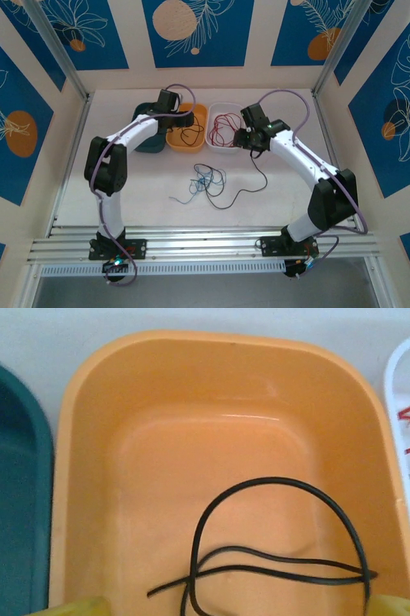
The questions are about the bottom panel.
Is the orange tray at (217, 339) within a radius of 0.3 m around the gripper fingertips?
yes
